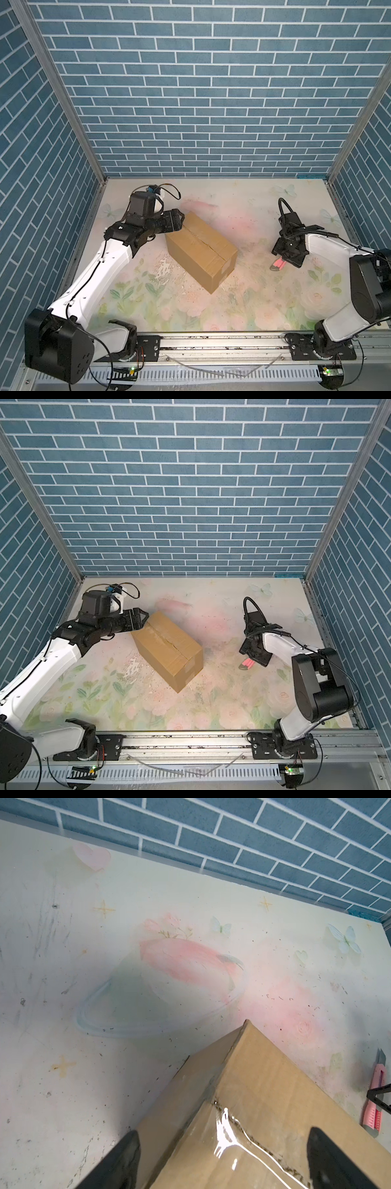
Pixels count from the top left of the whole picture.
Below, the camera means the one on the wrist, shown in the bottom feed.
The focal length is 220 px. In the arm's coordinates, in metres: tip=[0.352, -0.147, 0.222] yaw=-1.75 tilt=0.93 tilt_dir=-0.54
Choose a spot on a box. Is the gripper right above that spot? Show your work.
Box: pixel (270, 1088)
Spot straight below the gripper: (193, 1131)
Gap right in the image ~ 0.060 m
Gap up in the image ~ 0.023 m
Image right, in the arm's axes = (cos(yaw), sin(yaw)) = (cos(-1.75), sin(-1.75)) = (-0.178, -0.984)
Image up, in the arm's axes = (-sin(yaw), cos(yaw)) = (0.984, -0.178)
Move = gap right * image right + gap up * image up = 0.060 * (-0.178, -0.984) + 0.023 * (0.984, -0.178) = (0.012, -0.063) m
Target = tip + move = (0.352, -0.147) + (0.012, -0.063) = (0.364, -0.210) m
Length of the move = sqrt(0.012**2 + (-0.063)**2) = 0.064 m
Lined up (within 0.02 m)? 0.064 >= 0.02, so no
